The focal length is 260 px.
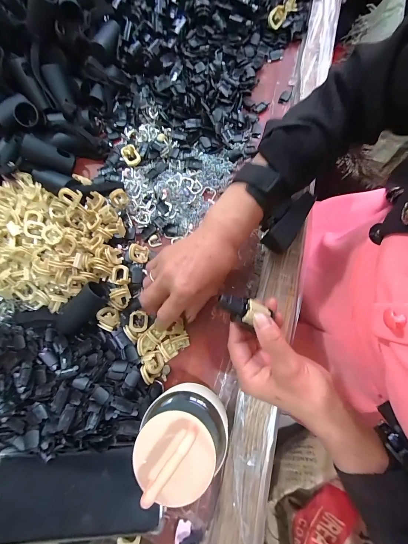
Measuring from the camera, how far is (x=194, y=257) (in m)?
0.258

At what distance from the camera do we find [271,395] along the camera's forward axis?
218 mm

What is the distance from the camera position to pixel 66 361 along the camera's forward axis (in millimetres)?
292

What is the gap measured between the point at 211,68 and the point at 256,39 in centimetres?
10.7

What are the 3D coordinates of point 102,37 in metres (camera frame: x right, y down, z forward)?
(-0.141, -0.326, 0.362)

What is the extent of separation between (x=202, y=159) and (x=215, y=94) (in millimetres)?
94

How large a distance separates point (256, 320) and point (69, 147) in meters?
0.360

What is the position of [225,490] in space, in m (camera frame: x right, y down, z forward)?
(0.022, 0.217, 0.259)

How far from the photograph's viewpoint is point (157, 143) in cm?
37.4

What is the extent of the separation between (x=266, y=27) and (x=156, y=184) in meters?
0.306

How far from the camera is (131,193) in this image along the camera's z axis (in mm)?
373

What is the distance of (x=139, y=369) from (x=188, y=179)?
0.250m

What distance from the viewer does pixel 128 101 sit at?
400 mm

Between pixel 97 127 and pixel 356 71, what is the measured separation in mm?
354

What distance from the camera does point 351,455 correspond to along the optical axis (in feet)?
0.664

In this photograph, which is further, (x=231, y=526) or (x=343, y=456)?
(x=231, y=526)

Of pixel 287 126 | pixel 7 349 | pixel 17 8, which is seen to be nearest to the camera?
pixel 287 126

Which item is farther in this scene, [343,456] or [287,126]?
[287,126]

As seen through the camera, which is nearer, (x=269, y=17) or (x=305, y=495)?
(x=269, y=17)

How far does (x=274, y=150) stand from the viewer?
25.2cm

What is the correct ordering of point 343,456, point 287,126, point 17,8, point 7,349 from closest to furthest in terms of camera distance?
1. point 343,456
2. point 287,126
3. point 7,349
4. point 17,8

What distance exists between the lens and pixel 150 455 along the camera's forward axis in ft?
0.626

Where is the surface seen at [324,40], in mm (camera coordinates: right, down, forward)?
(184, -352, 397)
